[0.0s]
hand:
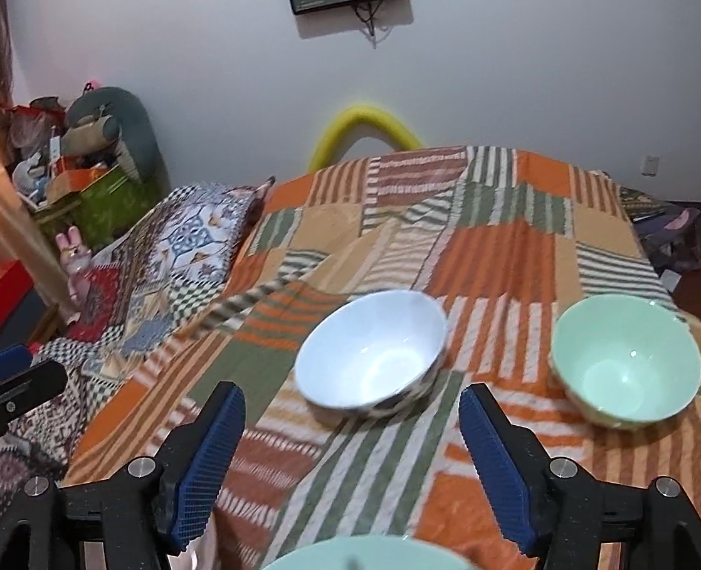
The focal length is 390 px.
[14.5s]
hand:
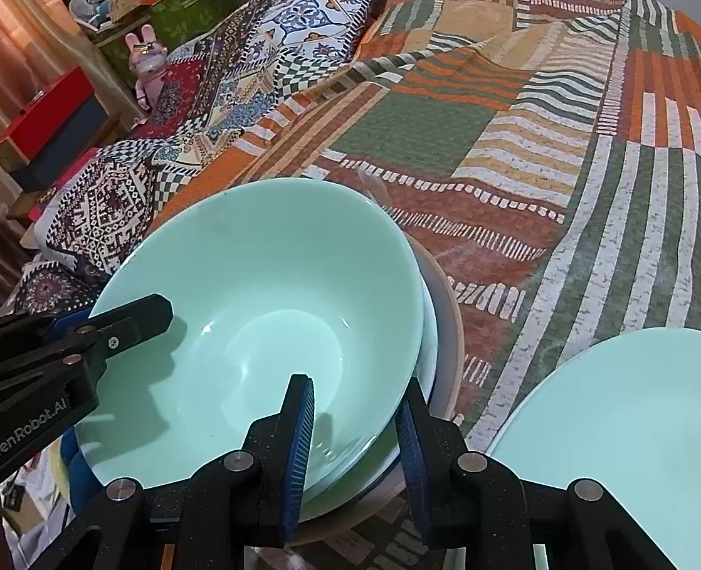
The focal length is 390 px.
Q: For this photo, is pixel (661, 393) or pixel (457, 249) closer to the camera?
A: Pixel (661, 393)
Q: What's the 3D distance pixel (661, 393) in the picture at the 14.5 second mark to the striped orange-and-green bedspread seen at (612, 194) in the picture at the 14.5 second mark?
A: About 13.1 centimeters
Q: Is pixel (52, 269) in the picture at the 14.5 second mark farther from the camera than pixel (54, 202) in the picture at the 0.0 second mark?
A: No
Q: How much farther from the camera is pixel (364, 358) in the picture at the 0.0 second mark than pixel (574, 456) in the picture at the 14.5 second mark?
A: 26.4 centimeters
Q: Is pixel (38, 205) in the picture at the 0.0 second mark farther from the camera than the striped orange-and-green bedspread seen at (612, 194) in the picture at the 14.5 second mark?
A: Yes
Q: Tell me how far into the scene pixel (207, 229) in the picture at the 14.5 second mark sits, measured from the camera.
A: About 17.1 centimeters
